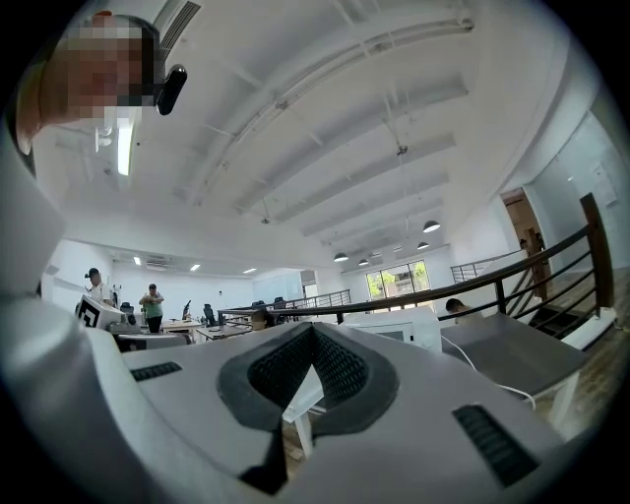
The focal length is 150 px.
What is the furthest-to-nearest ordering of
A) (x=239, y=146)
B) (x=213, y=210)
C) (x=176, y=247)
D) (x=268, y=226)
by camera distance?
1. (x=268, y=226)
2. (x=213, y=210)
3. (x=176, y=247)
4. (x=239, y=146)

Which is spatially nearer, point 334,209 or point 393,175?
point 393,175

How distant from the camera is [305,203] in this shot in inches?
171.95

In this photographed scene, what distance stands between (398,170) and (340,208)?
215.7cm

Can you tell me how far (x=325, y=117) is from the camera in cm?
194.6

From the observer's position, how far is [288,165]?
288.1cm

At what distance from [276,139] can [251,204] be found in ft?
6.161

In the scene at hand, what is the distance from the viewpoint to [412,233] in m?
6.058

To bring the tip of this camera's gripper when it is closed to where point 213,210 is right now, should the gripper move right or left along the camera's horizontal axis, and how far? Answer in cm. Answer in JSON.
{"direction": "left", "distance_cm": 262.9}

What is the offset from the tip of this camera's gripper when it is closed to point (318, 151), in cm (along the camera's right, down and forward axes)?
(9.0, -194.3, 242.5)

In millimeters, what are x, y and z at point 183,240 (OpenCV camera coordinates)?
(-2904, -201, 2669)

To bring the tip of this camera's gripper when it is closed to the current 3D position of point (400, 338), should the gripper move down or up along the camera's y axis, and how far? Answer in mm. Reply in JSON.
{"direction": "down", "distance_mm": 305}

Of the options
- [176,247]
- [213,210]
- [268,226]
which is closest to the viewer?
[176,247]

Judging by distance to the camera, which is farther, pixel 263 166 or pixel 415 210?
pixel 415 210

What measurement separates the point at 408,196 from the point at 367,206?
1.362 meters

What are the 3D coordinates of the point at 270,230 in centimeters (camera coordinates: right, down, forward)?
(-142.8, -61.5, 468.7)

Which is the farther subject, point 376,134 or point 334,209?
point 334,209

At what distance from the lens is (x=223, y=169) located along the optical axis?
2.227 metres

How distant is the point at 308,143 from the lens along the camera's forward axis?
241.8 centimetres

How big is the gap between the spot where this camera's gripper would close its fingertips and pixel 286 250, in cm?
499.9

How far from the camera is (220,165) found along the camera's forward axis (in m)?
2.119

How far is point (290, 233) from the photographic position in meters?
5.348

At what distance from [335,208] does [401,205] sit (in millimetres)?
2399

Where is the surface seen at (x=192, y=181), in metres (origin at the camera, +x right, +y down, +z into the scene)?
(-2.468, -1.384, 2.350)

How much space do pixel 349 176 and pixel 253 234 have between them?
313.9cm

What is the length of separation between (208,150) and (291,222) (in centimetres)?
361.7

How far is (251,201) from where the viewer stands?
361.8cm
